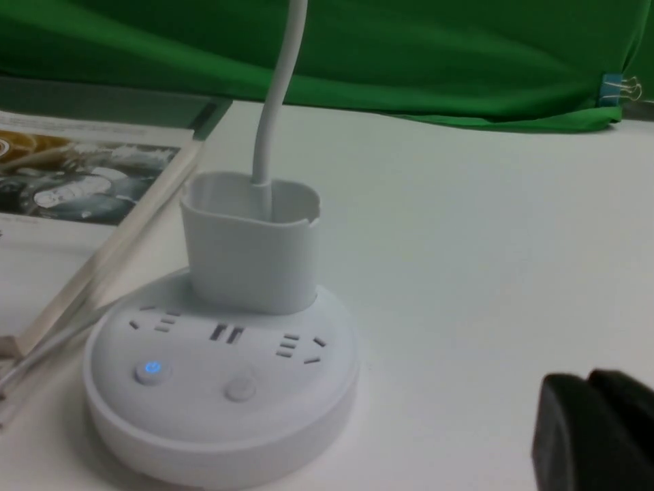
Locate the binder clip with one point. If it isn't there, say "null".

(619,90)

